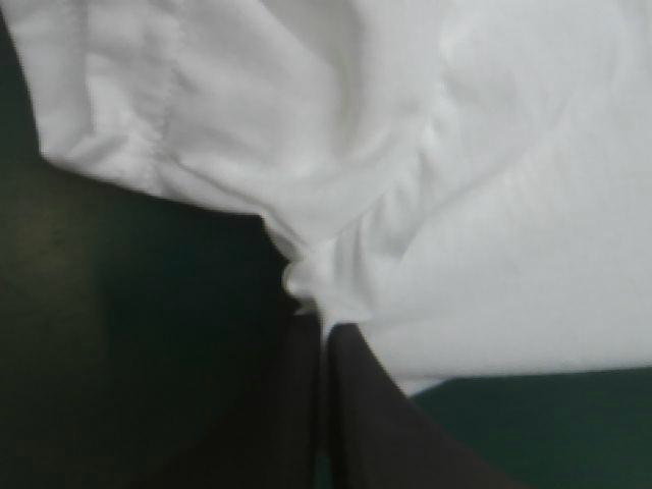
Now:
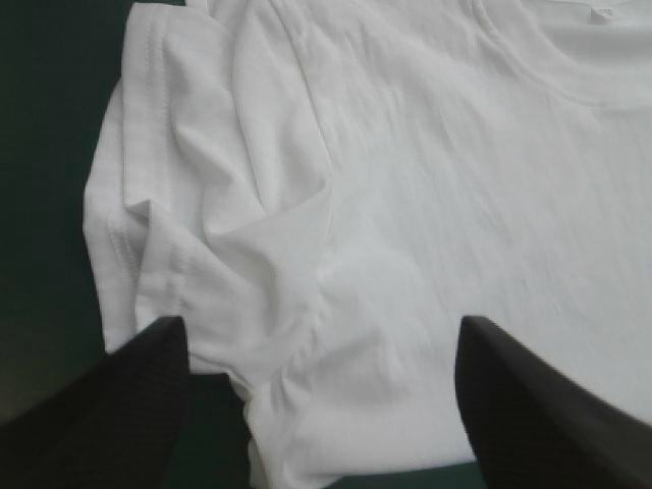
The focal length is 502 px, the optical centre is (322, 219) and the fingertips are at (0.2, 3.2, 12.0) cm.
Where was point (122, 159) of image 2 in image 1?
out of view
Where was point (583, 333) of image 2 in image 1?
out of view
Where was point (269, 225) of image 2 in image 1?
out of view
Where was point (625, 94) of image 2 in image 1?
out of view
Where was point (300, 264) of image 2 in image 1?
[407, 18]
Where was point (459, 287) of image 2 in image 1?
out of view
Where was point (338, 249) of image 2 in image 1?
out of view
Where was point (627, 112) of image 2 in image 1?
out of view
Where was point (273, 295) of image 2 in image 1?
[354, 83]
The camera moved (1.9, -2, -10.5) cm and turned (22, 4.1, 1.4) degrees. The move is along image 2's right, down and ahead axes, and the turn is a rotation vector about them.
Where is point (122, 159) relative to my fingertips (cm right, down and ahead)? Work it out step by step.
Same point in image 1: out of view, so can't triangulate
Depth by eye ≈ 23.0 cm
Right of the camera ≈ -9.0 cm
Down from the camera ≈ -2.7 cm
Offset = (right, down, depth) - fingertips = (-9.0, -2.7, 23.0) - (0.2, 3.2, 12.0) = (-9.2, -5.9, 11.0) cm
Between the fingers? no
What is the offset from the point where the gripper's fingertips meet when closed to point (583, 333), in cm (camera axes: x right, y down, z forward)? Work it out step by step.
Same point in image 1: out of view, so can't triangulate
Depth by eye ≈ 25.2 cm
Right of the camera ≈ 12.9 cm
Down from the camera ≈ 5.7 cm
Offset = (right, down, depth) - fingertips = (12.9, 5.7, 25.2) - (0.2, 3.2, 12.0) = (12.7, 2.5, 13.2) cm
Between the fingers? no
